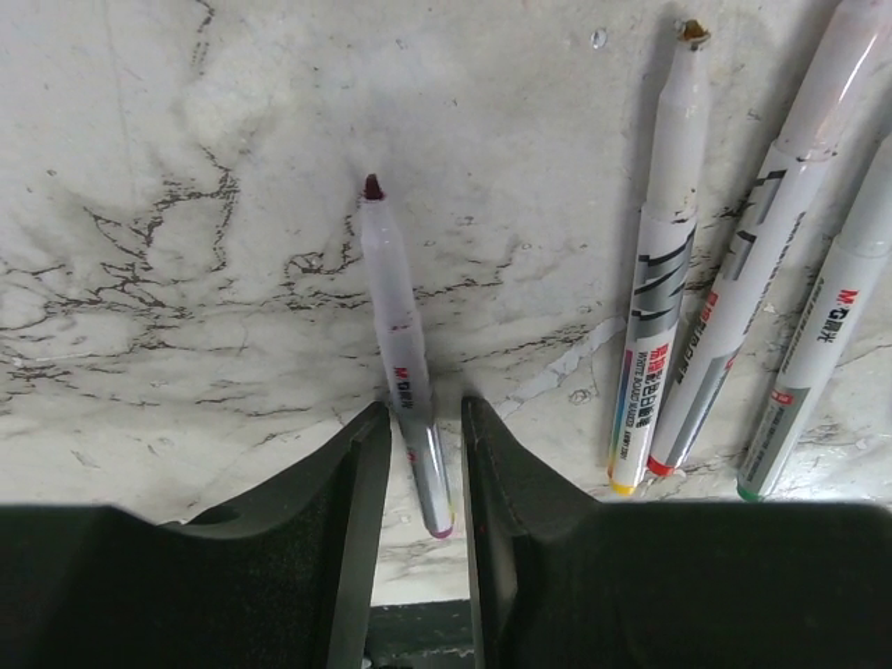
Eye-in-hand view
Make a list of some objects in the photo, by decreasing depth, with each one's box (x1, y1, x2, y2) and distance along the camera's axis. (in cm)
1. white marker pen: [360, 174, 454, 538]; 12.0 cm
2. white marker pen: [737, 139, 892, 500]; 10.5 cm
3. white marker pen: [608, 21, 711, 495]; 9.7 cm
4. white marker pen: [648, 0, 891, 475]; 9.1 cm

